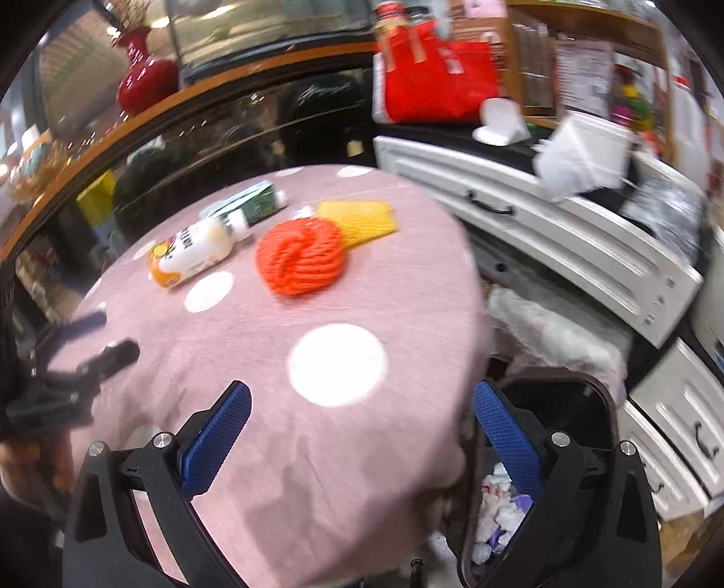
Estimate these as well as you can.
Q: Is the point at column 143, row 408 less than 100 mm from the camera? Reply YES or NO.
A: NO
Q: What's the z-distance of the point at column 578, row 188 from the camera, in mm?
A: 277 mm
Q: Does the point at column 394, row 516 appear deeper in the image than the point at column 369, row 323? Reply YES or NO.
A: NO
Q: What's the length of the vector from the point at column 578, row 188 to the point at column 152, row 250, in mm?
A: 578 mm
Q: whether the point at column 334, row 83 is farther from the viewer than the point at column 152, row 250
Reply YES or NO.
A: YES
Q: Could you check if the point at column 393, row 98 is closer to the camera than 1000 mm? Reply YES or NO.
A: YES
